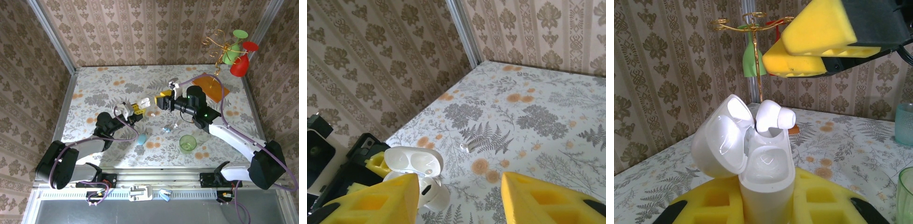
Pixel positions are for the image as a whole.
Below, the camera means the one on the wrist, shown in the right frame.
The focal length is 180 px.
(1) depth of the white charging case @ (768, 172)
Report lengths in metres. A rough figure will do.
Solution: Its depth is about 0.07 metres.
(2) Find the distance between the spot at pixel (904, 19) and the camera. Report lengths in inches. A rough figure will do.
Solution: 5 inches or so.
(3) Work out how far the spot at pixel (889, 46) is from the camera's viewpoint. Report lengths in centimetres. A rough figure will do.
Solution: Roughly 10 centimetres from the viewpoint.
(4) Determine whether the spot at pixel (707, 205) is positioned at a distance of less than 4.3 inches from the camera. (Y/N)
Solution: Y
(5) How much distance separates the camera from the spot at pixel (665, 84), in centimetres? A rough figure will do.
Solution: The spot at pixel (665, 84) sits about 55 centimetres away.
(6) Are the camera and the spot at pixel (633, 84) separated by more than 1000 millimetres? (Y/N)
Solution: N
